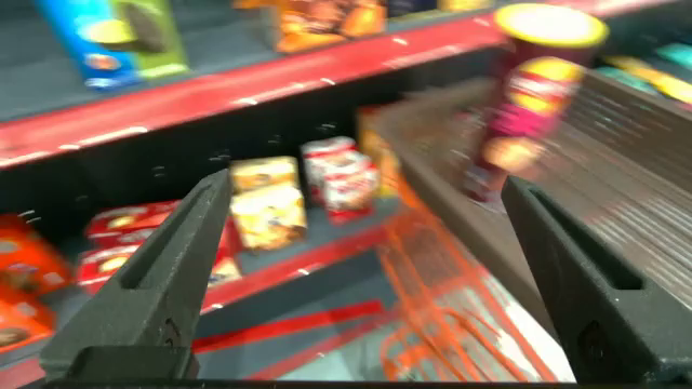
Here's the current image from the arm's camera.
Query: Is the spot at (295, 15) nearer to the camera than the spot at (599, 341), or the other way round?
Result: spot at (599, 341)
Query: depth of the spot at (599, 304)
Measure in millimeters. Just the number.
Result: 77
Query: Answer this for the image: the spot at (164, 326) closer to the camera than the spot at (462, 224)?
Result: Yep
Query: Calculate the distance from the spot at (164, 326) to the spot at (599, 304). Measure in millimeters. Just the number.
Result: 95
Query: From this vantage point, how far off is the spot at (576, 289) (millimeters)? Just the number.
Result: 85
Query: Tell me the distance from the camera to the spot at (260, 21). Measure in millimeters. Just the number.
Result: 455
Query: Measure how far the spot at (295, 15) and the spot at (576, 289) are from each other. Measure in millimeters. Just the number.
Result: 426
Query: Using depth, how far is the spot at (462, 224) from the spot at (599, 341) (millimeters)? Just the number.
Result: 255
